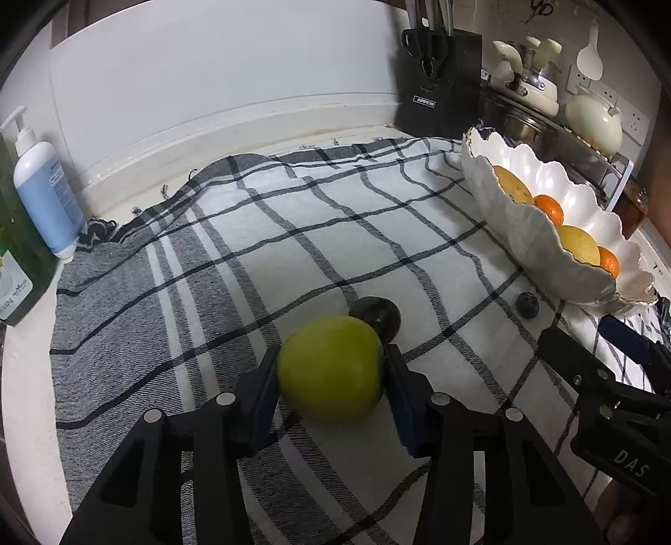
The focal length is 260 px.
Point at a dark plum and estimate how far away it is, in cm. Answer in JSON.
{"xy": [377, 316], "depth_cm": 13.1}
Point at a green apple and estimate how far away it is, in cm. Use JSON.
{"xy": [331, 373], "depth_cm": 8.8}
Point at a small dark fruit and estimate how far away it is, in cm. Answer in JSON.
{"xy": [527, 304], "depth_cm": 15.1}
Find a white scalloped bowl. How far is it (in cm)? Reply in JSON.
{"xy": [527, 234], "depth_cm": 14.1}
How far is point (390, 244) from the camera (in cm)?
19.4
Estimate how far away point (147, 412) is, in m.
0.062
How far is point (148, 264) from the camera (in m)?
0.169
